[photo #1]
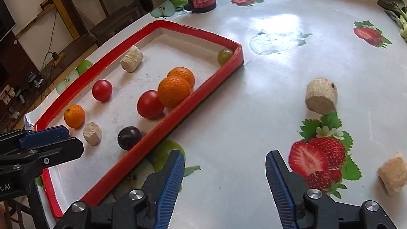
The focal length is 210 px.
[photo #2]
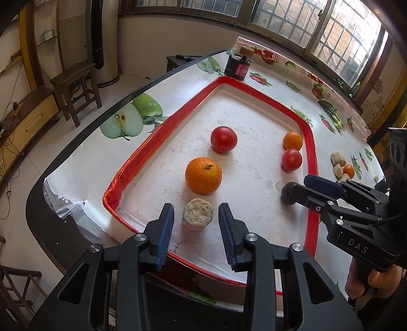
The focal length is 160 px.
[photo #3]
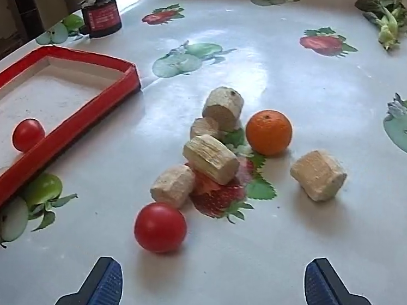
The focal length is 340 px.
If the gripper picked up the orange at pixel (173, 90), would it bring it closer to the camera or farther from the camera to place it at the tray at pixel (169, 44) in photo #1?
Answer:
Farther.
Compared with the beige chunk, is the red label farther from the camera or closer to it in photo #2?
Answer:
Farther.
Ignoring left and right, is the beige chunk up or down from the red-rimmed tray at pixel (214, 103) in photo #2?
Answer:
Down.
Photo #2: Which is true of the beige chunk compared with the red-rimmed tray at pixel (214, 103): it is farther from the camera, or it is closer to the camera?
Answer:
Closer.
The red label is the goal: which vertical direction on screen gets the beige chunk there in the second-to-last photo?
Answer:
Up.
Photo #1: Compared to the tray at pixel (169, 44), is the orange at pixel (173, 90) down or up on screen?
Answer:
Down.
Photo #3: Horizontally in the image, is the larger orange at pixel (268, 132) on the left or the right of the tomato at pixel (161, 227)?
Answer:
Right.
